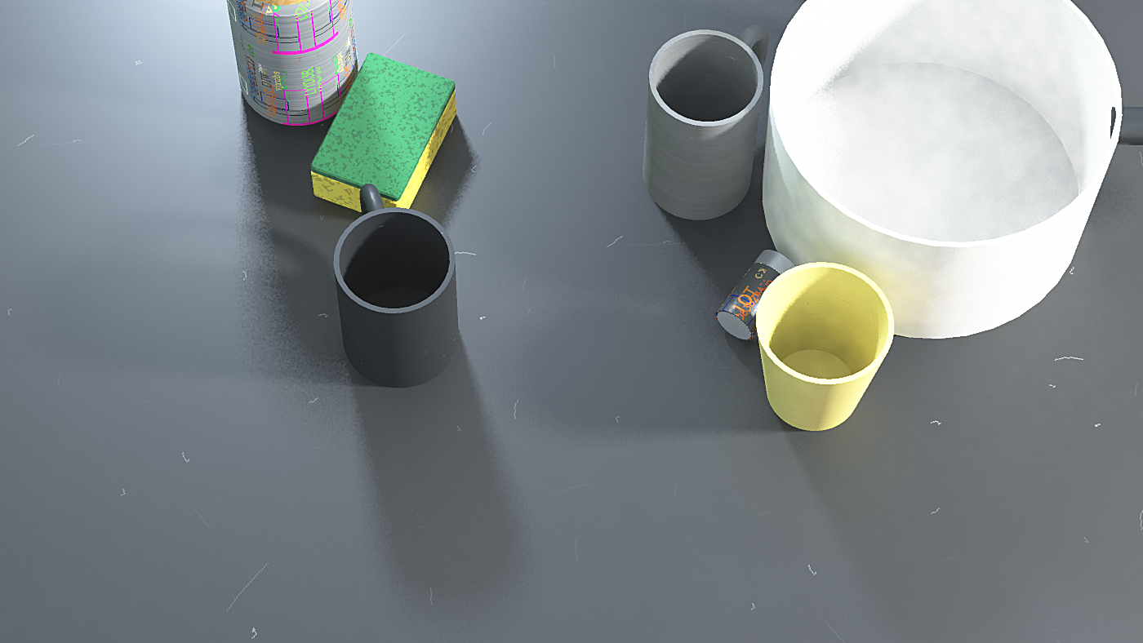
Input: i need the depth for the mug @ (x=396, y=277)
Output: 1.73 m
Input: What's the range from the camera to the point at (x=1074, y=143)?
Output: 1.77 m
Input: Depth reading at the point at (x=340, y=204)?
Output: 1.77 m
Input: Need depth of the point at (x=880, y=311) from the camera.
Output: 1.66 m
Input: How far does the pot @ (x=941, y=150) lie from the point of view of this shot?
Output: 1.79 m
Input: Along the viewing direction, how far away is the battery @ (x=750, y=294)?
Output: 1.72 m
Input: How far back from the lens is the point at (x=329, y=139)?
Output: 1.75 m
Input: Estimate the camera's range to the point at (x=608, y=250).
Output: 1.76 m
